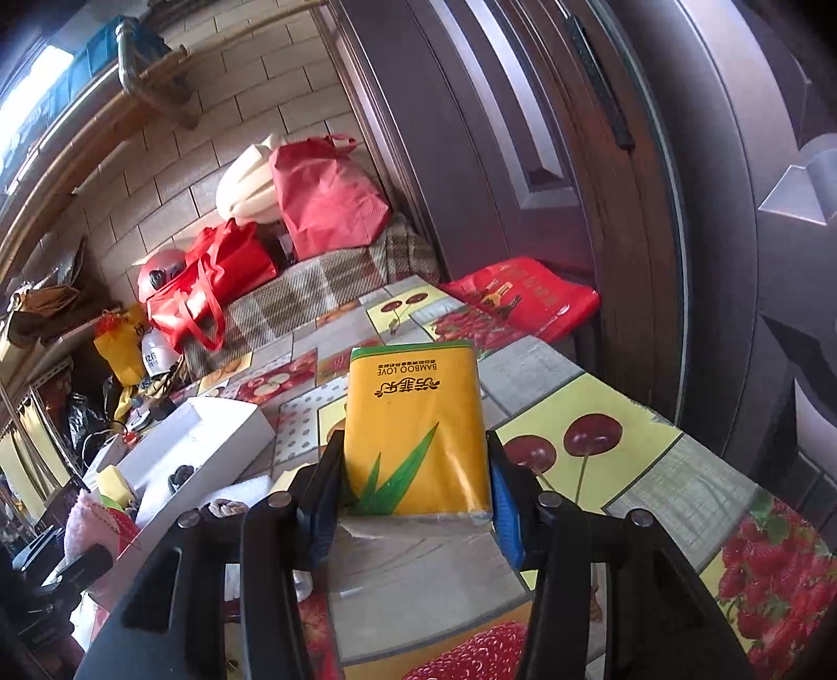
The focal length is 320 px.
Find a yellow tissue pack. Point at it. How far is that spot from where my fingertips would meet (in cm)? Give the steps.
Where the fingertips would meet: pixel (417, 444), depth ≈ 12.9 cm
Yellow tissue pack: pixel (414, 444), depth ≈ 9.9 cm
Forward = object depth - fingertip depth = 9.9 - 12.9 = -3.0 cm
Right of the fingertips ≈ -0.1 cm
Down from the fingertips ≈ -0.8 cm
Distance = √(forward² + right² + down²) = √((-3.0)² + (-0.1)² + (-0.8)²) = 3.1 cm
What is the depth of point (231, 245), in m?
0.696
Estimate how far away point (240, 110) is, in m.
0.782
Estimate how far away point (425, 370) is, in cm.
12.0
